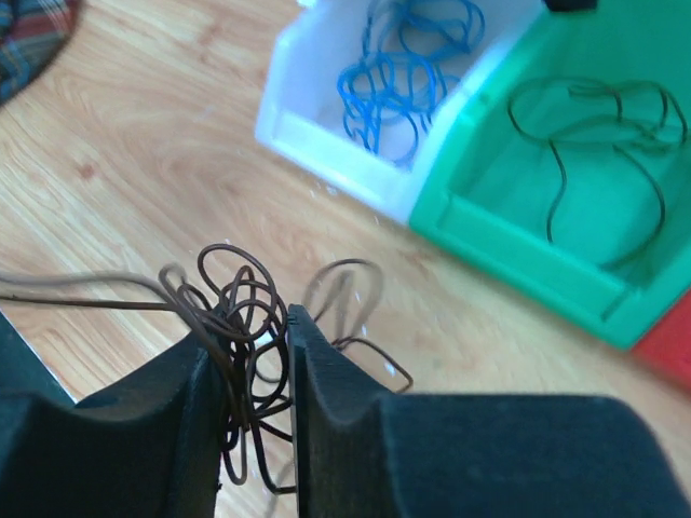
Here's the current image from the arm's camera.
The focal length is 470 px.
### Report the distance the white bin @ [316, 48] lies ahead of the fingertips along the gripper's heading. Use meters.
0.212 m ahead.

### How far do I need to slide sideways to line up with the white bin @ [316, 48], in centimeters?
2.9 cm right to line up with the white bin @ [316, 48].

